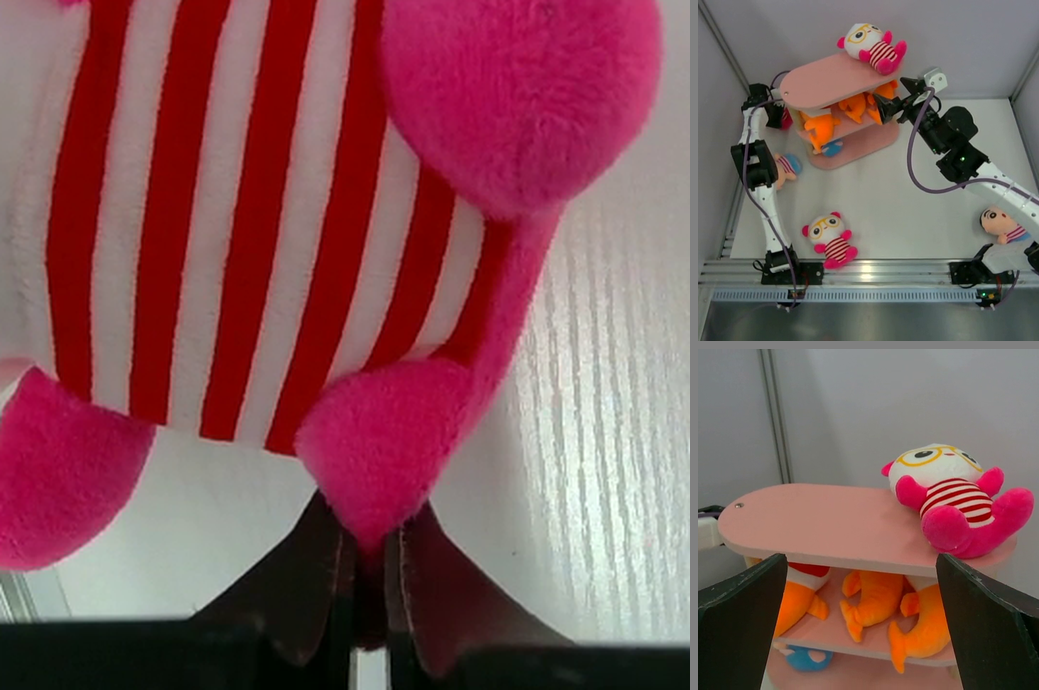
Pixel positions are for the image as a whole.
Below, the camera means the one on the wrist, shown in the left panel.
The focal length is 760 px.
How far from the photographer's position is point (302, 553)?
98 mm

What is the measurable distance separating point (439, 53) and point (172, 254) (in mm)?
45

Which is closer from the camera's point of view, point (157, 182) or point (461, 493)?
point (157, 182)

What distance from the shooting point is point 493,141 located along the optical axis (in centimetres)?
9.7

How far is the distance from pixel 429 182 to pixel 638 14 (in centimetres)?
3.2

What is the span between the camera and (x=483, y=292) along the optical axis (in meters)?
0.110

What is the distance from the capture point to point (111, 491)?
129 mm

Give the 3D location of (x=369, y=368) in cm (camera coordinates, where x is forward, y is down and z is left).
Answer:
(11.3, 0.4, -0.4)

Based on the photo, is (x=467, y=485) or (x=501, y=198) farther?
(x=467, y=485)

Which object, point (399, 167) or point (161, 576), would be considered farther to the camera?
point (161, 576)

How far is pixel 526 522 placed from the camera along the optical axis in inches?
6.78

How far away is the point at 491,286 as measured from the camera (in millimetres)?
109

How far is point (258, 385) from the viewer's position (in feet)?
0.379

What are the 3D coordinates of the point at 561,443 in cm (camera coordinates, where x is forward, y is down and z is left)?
(16.7, 2.2, -4.9)

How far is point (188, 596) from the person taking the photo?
192 millimetres

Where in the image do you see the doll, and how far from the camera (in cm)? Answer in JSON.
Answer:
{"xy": [222, 180], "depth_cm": 10.6}

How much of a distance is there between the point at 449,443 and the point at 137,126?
63 mm

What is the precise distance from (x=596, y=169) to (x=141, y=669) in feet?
0.280
